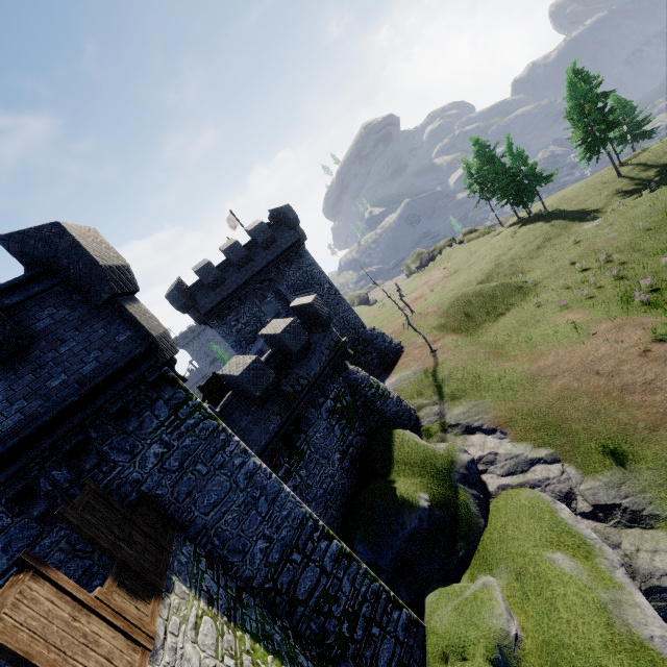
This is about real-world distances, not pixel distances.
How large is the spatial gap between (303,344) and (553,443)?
1198 cm

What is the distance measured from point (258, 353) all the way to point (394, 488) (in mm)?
10653

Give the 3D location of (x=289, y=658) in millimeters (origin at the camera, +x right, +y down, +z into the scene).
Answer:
(-976, 7152, 7348)

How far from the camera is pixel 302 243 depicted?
89.9 feet

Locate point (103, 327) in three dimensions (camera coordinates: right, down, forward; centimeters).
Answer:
(-511, -13, 741)

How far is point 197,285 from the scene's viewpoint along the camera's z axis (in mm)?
24625

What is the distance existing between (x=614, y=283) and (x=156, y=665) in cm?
2758

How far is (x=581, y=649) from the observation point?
24.4 feet

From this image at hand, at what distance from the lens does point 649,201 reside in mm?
76188

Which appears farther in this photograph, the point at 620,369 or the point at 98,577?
the point at 620,369

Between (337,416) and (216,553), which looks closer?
(216,553)

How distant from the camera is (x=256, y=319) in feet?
87.1

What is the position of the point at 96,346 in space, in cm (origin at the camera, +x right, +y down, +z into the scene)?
(-513, 28, 722)

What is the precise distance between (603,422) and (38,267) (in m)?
19.2

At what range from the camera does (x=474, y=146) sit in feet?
152

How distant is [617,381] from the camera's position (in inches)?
566

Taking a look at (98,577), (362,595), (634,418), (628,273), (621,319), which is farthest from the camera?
(628,273)

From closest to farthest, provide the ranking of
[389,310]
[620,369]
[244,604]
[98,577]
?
[98,577] < [244,604] < [620,369] < [389,310]

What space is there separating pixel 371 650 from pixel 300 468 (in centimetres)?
727

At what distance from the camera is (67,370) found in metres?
6.77

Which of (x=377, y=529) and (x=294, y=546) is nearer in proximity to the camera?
(x=294, y=546)

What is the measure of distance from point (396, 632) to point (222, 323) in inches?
832

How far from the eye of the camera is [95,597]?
4539mm
